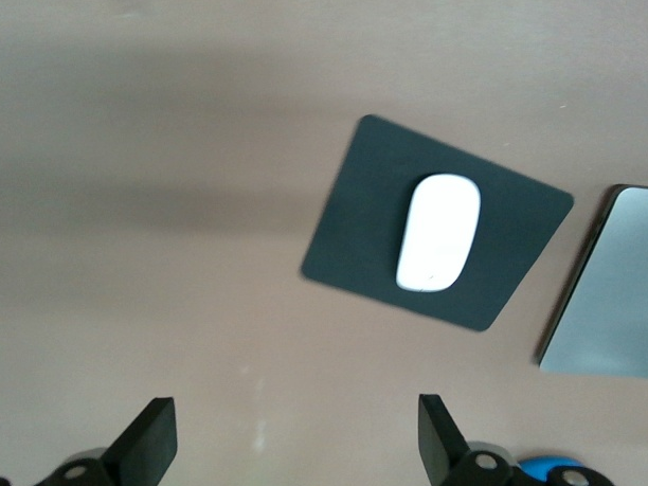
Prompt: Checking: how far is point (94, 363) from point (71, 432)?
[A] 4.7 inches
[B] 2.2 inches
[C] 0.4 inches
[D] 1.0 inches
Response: [A] 4.7 inches

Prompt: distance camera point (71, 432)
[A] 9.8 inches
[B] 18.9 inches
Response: [B] 18.9 inches

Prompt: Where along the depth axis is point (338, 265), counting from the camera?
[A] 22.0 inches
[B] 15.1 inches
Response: [B] 15.1 inches

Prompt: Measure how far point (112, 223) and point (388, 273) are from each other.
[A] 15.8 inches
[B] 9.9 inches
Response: [B] 9.9 inches

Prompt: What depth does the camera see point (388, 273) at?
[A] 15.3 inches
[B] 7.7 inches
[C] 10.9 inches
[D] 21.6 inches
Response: [A] 15.3 inches

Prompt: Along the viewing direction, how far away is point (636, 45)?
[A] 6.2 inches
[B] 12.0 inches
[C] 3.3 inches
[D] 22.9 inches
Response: [B] 12.0 inches

